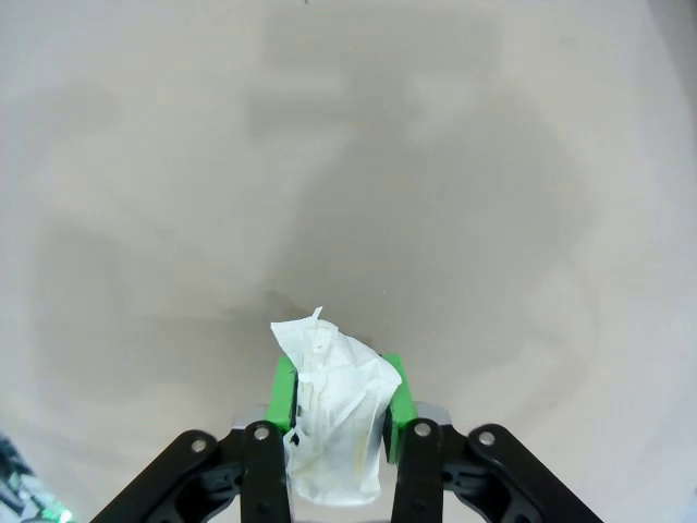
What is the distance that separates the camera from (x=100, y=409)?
18.0 centimetres

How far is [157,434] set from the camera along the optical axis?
18.4 cm

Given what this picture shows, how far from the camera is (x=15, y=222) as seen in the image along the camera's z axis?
0.139m

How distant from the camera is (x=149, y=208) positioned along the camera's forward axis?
138mm

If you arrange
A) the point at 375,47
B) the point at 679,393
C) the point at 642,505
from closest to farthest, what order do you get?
the point at 375,47
the point at 679,393
the point at 642,505

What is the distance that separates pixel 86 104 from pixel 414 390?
0.183 metres

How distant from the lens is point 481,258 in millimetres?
144

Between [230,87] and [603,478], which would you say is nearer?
[230,87]

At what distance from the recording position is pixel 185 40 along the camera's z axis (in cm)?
11.4

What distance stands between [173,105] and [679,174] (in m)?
0.209

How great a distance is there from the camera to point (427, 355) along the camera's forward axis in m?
0.161

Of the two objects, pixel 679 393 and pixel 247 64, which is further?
pixel 679 393

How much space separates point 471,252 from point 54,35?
7.58 inches

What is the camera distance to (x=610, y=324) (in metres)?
0.155

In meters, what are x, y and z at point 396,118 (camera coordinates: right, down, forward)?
(0.016, -0.051, 0.125)

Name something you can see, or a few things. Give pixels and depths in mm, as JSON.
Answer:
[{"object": "paper", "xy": [332, 420], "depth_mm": 118}]

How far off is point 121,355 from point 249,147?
0.117 meters

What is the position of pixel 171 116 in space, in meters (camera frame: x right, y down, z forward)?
(-0.064, -0.055, 0.124)
